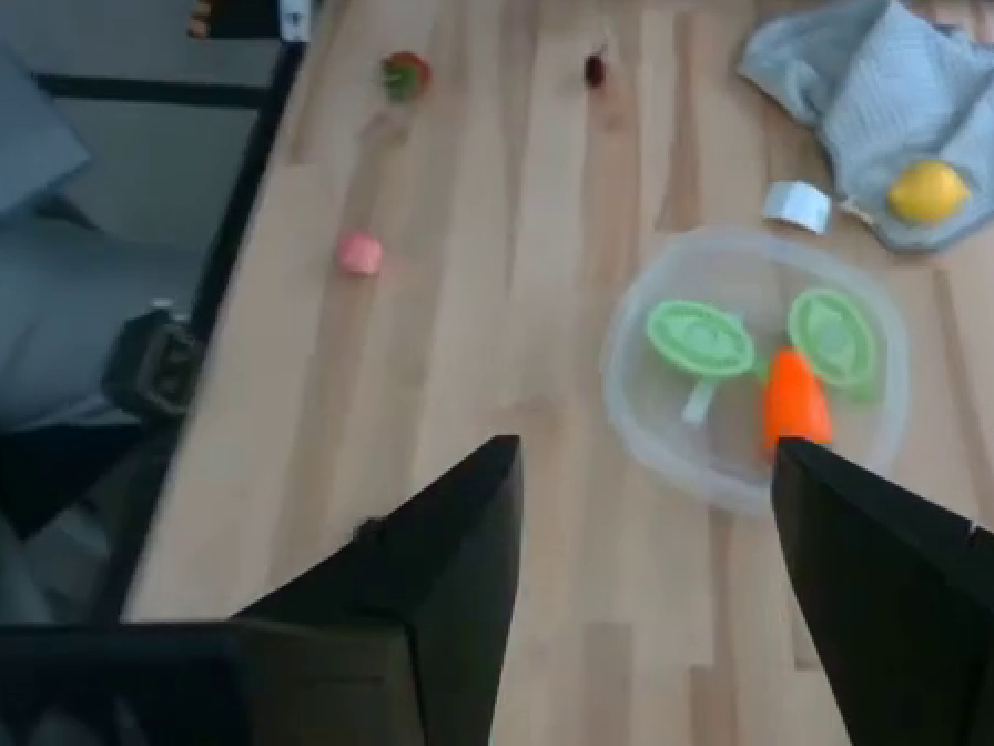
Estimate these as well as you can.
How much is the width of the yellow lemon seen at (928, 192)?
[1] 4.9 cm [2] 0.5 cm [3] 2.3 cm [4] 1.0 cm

[1] 4.9 cm

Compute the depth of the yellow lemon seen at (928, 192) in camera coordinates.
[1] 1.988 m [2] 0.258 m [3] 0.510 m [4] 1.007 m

[3] 0.510 m

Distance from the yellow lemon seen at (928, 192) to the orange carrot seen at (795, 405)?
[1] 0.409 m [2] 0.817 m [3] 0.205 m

[3] 0.205 m

